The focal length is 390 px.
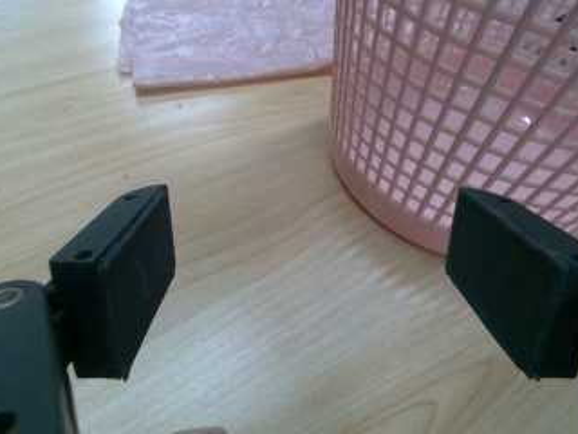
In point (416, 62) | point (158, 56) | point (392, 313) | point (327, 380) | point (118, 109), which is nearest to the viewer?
point (416, 62)

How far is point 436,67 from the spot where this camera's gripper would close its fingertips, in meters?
0.082

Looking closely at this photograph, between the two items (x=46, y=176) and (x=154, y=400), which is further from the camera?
(x=46, y=176)

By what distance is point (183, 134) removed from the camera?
0.285 m

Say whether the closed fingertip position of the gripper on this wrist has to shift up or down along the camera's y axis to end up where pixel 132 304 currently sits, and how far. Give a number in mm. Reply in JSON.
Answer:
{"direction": "down", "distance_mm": 23}

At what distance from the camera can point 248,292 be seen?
215mm

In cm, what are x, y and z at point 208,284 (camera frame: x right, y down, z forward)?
(-4.4, 3.7, 21.5)

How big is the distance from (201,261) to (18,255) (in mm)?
102

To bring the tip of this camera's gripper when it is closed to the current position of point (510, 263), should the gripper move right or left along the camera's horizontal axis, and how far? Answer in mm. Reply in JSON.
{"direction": "right", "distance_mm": 44}

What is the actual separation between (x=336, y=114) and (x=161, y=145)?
127 millimetres

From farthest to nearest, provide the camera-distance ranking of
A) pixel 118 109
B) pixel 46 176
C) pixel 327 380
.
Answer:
1. pixel 118 109
2. pixel 46 176
3. pixel 327 380

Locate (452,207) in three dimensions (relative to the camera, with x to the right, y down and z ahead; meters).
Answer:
(0.083, -0.005, 0.198)

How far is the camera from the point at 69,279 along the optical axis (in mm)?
71

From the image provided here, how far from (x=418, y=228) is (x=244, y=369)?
121 mm

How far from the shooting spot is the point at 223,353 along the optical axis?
0.194m

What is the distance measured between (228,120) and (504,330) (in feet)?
0.827

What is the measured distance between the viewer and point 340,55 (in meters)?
0.206

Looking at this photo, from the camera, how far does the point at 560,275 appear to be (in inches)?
2.81

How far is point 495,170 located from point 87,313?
0.162 meters

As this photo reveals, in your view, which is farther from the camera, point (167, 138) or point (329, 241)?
point (167, 138)

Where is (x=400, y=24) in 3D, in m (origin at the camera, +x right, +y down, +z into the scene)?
(0.043, -0.074, 0.151)

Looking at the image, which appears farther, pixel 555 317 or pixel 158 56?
pixel 158 56

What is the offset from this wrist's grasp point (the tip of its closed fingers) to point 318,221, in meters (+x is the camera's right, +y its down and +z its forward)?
(0.014, 0.007, 0.139)

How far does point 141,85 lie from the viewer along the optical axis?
0.314 metres

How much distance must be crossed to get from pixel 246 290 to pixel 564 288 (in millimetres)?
164

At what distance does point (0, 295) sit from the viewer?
0.068 m

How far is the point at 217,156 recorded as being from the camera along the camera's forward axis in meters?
0.275
